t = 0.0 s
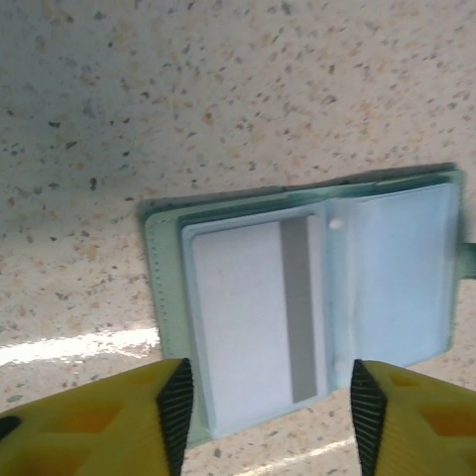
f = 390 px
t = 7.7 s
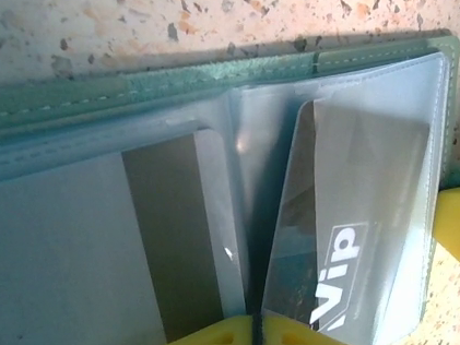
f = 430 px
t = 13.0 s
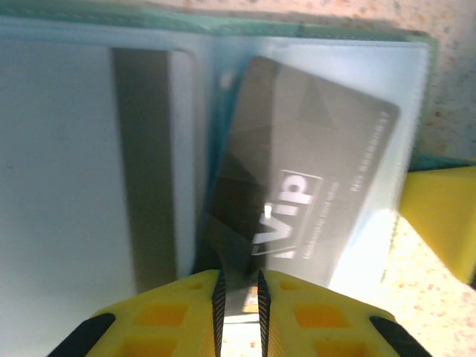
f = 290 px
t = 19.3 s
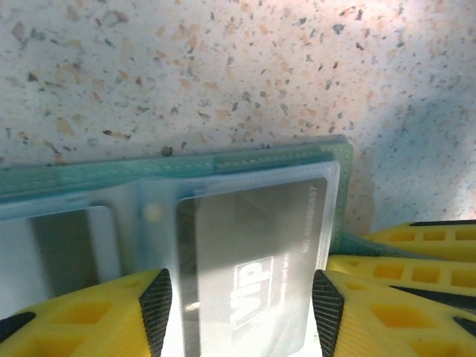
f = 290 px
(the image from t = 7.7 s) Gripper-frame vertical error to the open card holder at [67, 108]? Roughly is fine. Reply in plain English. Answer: Aligning the fingers with the open card holder at [67, 108], as seen in the wrist camera, takes a vertical move of 0.05 m up.
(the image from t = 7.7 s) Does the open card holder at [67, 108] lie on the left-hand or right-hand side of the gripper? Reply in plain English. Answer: To bring the tool in line with the open card holder at [67, 108], nudge it left.
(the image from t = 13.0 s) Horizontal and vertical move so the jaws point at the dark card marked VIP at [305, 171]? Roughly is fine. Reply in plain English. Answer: Before approaching the dark card marked VIP at [305, 171], the arm must first move 0.02 m to the right and 0.03 m up.
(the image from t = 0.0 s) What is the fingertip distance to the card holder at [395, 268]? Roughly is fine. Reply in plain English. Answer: The gap from the gripper tips to the card holder at [395, 268] is around 0.11 m.
